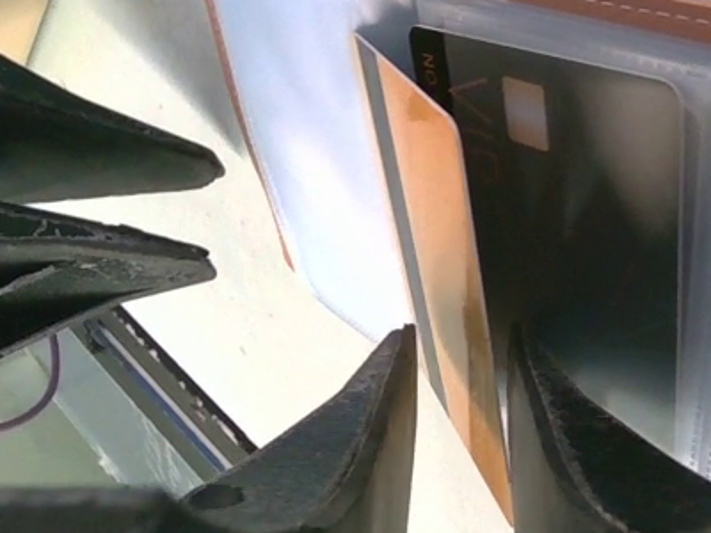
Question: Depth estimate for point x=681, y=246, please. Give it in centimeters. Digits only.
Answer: 10.6

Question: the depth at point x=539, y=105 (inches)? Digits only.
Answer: 4.5

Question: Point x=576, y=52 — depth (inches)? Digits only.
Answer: 4.2

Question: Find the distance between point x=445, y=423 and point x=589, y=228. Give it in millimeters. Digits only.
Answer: 119

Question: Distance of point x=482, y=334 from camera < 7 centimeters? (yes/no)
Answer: No

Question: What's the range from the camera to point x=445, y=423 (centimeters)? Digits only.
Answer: 22.5

